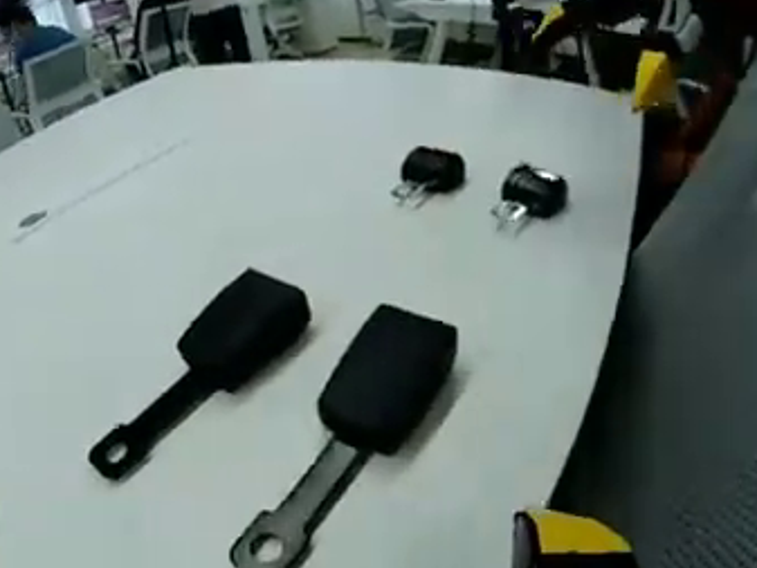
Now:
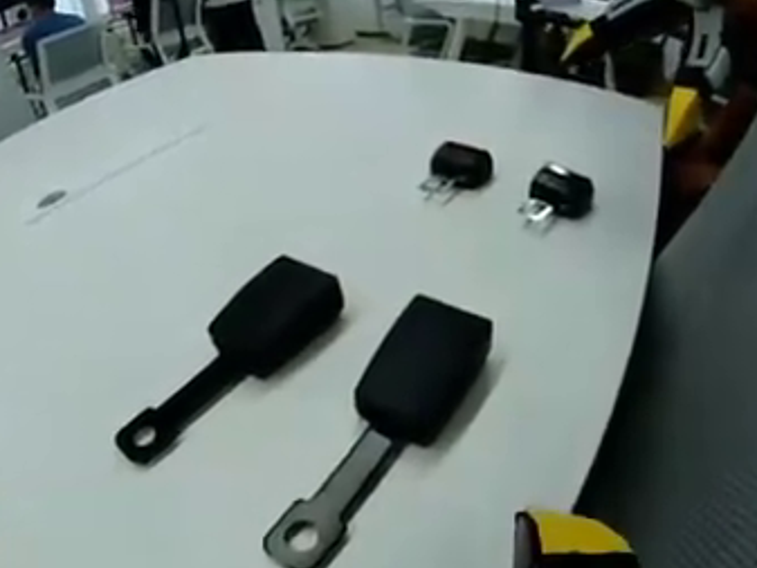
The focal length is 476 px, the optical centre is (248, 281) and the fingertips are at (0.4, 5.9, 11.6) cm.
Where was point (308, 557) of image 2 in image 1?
out of view
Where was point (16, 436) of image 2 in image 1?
out of view
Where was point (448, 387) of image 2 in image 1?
[413, 395]
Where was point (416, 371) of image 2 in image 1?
[380, 381]
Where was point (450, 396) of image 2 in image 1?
[415, 404]
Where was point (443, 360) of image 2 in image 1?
[407, 369]
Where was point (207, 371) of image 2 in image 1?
[177, 387]
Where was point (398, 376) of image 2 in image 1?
[361, 386]
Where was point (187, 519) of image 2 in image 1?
[157, 534]
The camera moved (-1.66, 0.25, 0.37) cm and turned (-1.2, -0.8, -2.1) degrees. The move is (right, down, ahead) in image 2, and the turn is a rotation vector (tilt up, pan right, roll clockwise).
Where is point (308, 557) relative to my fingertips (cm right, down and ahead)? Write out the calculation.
Same point in image 1: out of view, so can't triangulate
Estimated depth: about 17.8 cm
Right of the camera: about 2.6 cm
Down from the camera: about 11.8 cm
Offset = (right, down, depth) - fingertips = (2.6, 11.8, 17.8) - (0.4, 5.9, 11.6) = (2.2, 5.9, 6.2) cm
Between the fingers? no
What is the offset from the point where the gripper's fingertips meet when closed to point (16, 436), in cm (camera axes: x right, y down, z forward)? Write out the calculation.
Same point in image 1: out of view, so can't triangulate
Estimated depth: about 26.6 cm
Right of the camera: about -14.8 cm
Down from the camera: about 9.8 cm
Offset = (right, down, depth) - fingertips = (-14.8, 9.8, 26.6) - (0.4, 5.9, 11.6) = (-15.2, 3.9, 15.0) cm
Between the fingers? no
